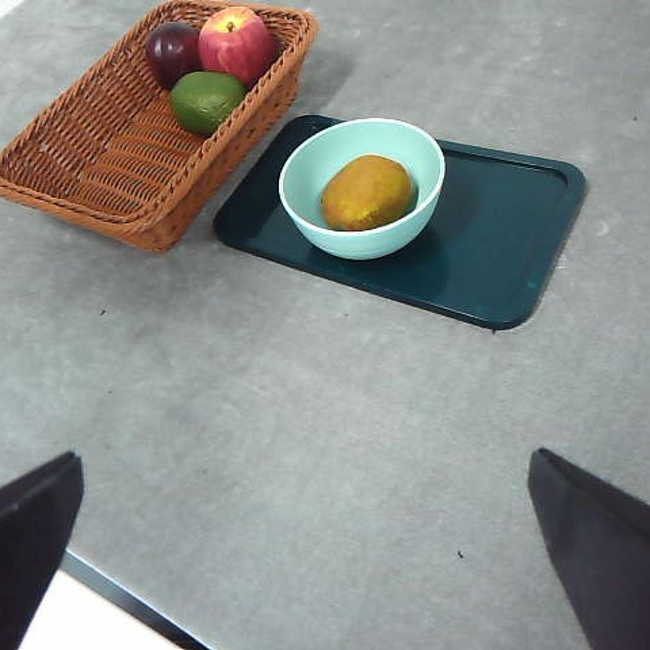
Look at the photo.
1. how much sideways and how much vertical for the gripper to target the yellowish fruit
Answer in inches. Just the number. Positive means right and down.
1.7, 0.0
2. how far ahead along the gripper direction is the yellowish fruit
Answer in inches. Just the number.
13.4
